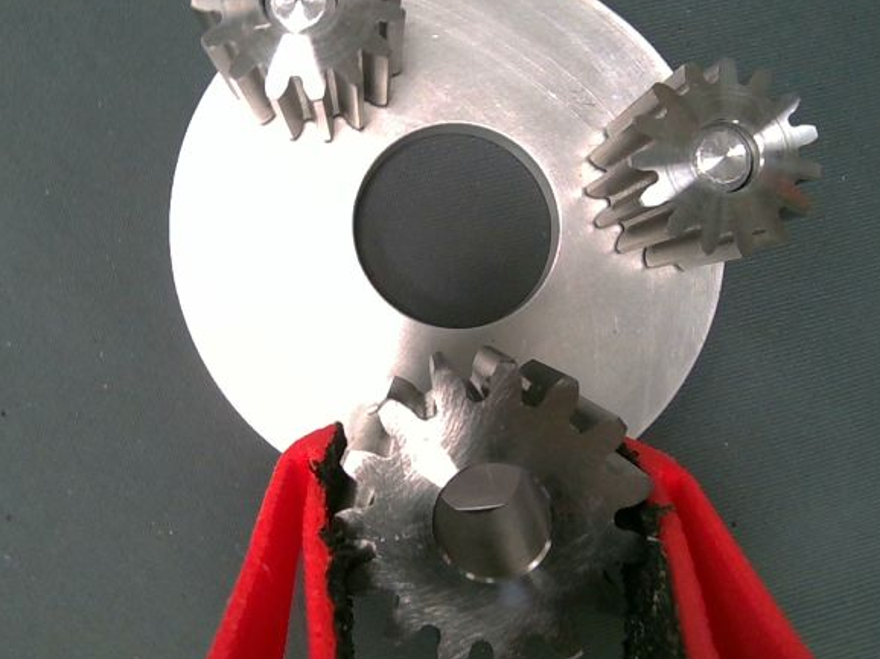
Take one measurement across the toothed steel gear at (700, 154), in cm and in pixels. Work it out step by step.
True span ≈ 4.1 cm
Endpoints: (684, 66), (720, 261)
Apparent span = √((720 - 684)² + (261 - 66)²) = 198 px
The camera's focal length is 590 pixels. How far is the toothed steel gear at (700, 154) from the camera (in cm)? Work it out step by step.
Depth = focal length × true span / apparent span = 590 × 4.1 / 198 = 12.2 cm
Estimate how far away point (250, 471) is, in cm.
14.1
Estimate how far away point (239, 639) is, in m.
0.063
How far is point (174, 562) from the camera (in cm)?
14.0
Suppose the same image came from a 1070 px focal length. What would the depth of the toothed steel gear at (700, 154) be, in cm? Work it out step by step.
Depth = focal length × true span / apparent span = 1070 × 4.1 / 198 = 22.2 cm
